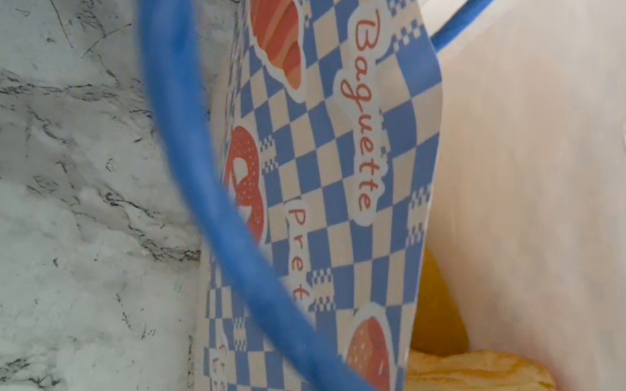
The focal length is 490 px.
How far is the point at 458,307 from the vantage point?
0.287m

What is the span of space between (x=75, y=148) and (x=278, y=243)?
9.35 inches

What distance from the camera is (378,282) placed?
0.331ft

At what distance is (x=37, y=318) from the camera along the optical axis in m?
0.314

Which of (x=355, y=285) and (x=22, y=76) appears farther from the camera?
(x=22, y=76)

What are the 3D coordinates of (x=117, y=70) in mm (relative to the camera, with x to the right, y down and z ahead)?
(-126, -79, 344)

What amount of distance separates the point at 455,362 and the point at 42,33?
30.7 centimetres

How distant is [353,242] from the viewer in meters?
0.108

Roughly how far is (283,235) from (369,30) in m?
0.059

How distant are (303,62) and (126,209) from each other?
0.238 m

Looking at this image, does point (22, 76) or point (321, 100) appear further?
point (22, 76)

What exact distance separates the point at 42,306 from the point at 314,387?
0.277 metres

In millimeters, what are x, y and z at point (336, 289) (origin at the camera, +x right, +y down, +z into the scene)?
(6, 19, 113)

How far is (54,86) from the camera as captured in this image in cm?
33.1

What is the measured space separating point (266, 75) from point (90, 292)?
224 millimetres

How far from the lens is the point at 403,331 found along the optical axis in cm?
9.6

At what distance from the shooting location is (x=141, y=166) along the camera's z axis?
34.1cm

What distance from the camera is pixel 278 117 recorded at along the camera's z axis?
14.3cm

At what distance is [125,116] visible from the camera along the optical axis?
1.122 ft

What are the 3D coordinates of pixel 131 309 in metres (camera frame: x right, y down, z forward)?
(-0.106, 0.063, 0.329)
